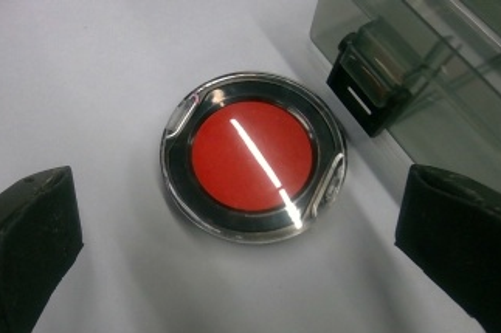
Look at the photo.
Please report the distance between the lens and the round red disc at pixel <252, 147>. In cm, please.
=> I'd estimate 11.1 centimeters.
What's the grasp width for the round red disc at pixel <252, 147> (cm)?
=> Around 3.9 centimeters, I'd say.
